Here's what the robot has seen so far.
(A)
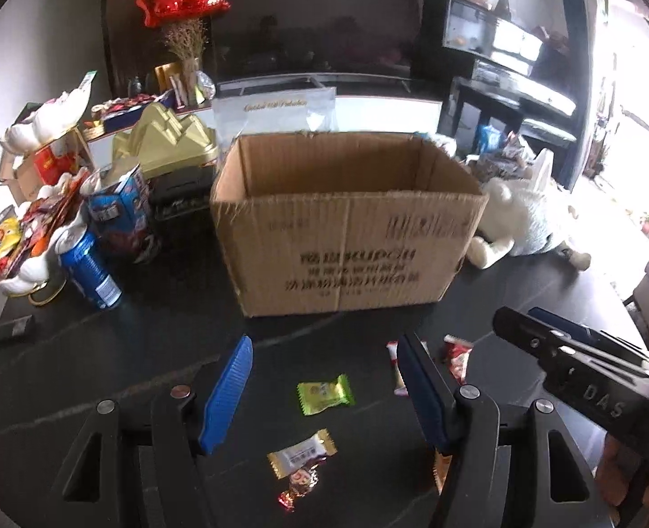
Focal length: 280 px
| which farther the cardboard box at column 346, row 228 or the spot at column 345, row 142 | the spot at column 345, row 142 |
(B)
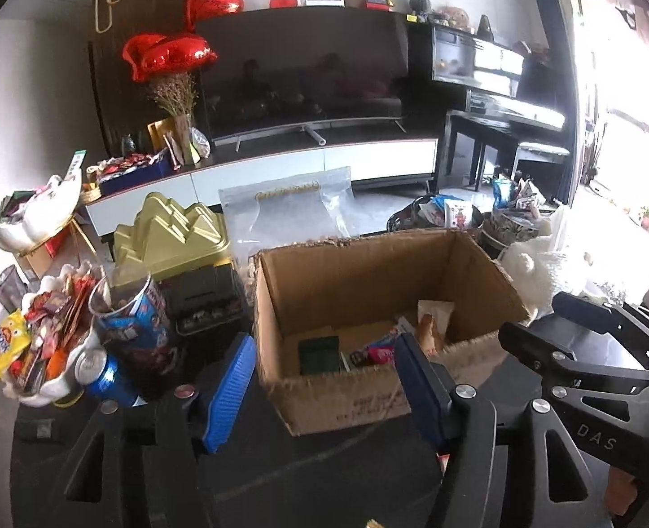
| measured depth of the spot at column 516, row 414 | 67 mm |
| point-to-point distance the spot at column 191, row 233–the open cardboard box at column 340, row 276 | 225 mm |
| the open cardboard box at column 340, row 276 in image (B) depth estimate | 312 mm |
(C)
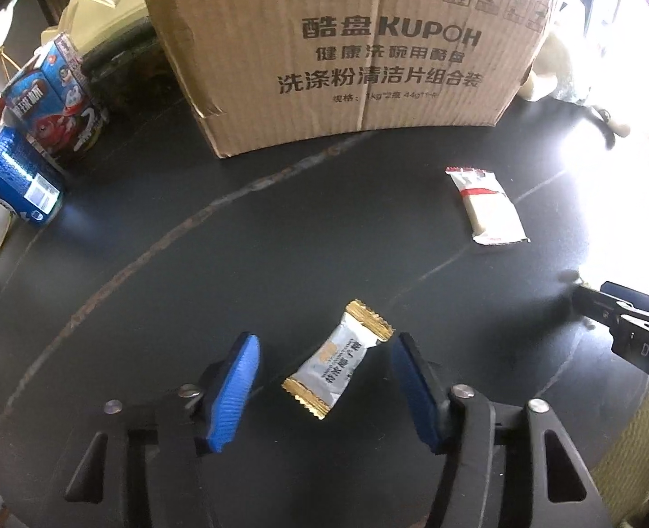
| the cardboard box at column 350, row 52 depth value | 114 mm |
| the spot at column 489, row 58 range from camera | 116 mm |
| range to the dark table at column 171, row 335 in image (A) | 275 mm |
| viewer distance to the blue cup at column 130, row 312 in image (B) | 248 mm |
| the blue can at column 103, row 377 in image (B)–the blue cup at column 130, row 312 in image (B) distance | 82 mm |
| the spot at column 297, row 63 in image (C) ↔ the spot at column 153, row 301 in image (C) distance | 158 mm |
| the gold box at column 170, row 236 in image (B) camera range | 352 mm |
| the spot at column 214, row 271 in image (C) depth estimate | 150 mm |
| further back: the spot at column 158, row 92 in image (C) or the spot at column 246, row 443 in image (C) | the spot at column 158, row 92 in image (C) |
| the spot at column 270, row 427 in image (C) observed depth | 121 mm |
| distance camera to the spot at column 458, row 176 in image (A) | 251 mm |
